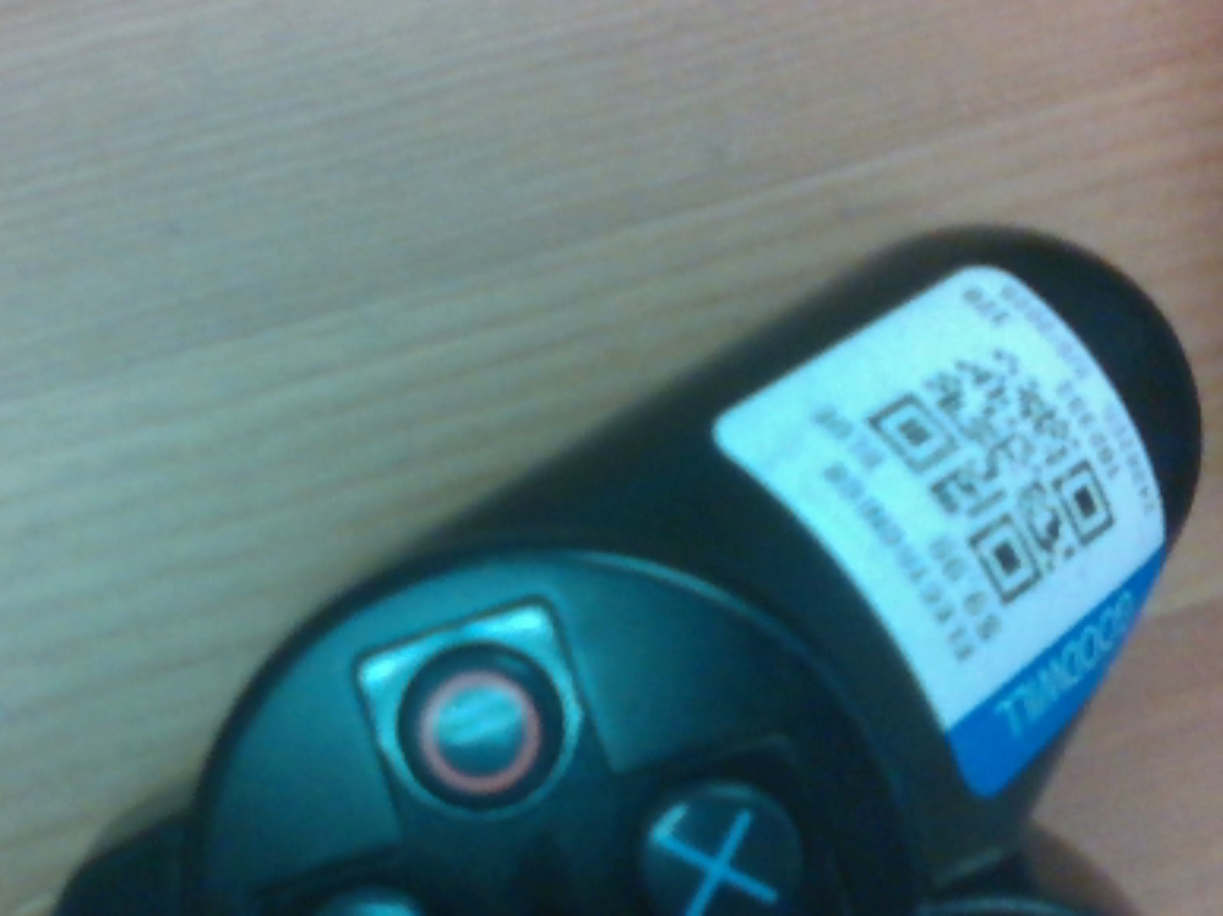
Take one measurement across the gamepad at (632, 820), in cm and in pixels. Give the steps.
Actual span ~ 6.3 cm
Edges: (87, 862), (1039, 789)
Span in pixels = sqrt((1039 - 87)**2 + (862 - 789)**2) = 955 px
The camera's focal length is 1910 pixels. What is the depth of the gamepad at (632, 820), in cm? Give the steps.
Distance = focal length * actual span / span in pixels = 1910 * 6.3 / 955 = 12.6 cm
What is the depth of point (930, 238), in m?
0.147
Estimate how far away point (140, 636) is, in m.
0.159
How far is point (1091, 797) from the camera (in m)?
0.163
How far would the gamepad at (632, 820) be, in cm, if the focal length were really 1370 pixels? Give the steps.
Distance = focal length * actual span / span in pixels = 1370 * 6.3 / 955 = 9.0 cm
